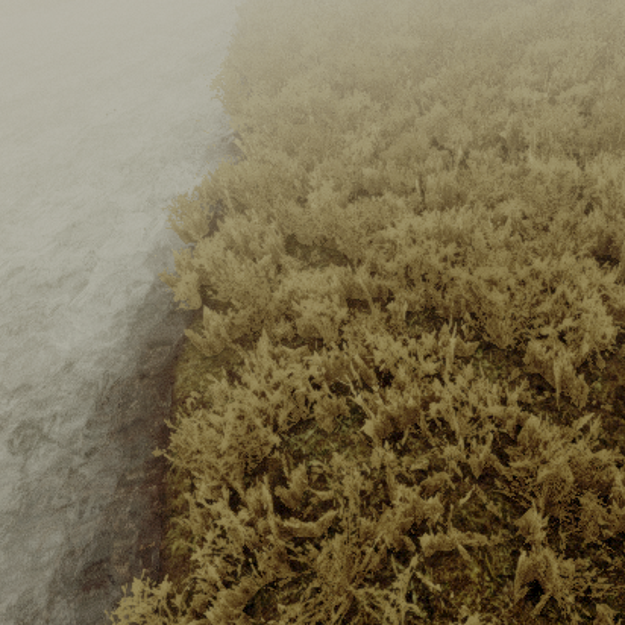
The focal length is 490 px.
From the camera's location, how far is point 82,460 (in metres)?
3.97

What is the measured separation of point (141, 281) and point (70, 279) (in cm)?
106

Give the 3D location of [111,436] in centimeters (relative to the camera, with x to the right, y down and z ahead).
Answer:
(-159, 98, 403)

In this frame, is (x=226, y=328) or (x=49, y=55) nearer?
(x=226, y=328)

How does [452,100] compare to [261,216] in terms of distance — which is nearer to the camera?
[261,216]

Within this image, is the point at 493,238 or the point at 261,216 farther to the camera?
the point at 261,216

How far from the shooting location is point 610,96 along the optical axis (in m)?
5.33

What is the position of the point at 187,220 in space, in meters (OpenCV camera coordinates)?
(-1.44, -1.08, 5.70)

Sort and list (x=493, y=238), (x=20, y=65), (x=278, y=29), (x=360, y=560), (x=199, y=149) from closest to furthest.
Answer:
(x=360, y=560) → (x=493, y=238) → (x=199, y=149) → (x=278, y=29) → (x=20, y=65)

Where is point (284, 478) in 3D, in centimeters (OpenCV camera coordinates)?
(-18, 111, 334)

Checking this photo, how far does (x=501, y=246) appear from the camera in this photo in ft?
13.8

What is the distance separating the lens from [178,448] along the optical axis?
3358 millimetres

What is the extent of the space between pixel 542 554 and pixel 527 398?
3.70 feet

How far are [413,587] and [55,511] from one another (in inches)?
102

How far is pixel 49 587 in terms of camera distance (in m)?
3.28

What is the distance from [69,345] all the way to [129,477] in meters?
2.02

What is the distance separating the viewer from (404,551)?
2.83m

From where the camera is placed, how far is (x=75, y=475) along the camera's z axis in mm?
3885

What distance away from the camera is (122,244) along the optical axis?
21.0 ft

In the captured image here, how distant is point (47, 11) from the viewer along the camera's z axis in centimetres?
2802

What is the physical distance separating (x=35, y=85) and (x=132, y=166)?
8.94 metres

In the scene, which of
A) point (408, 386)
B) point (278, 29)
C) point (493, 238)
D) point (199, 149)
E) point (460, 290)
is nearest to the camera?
point (408, 386)

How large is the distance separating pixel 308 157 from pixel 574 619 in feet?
17.3
